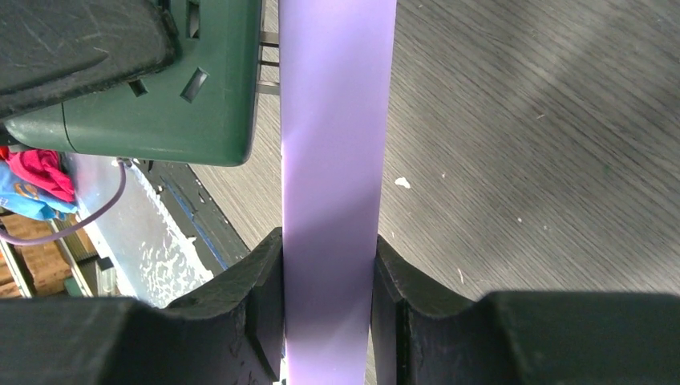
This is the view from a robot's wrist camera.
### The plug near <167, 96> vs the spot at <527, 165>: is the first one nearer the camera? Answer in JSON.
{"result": true}

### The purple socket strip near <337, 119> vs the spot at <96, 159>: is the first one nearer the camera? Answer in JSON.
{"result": true}

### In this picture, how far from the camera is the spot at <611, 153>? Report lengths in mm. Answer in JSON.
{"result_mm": 142}

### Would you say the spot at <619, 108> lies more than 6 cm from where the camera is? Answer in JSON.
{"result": true}

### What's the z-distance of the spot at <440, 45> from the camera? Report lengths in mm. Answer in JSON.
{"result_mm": 174}

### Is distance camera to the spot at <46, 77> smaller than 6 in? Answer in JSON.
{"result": true}

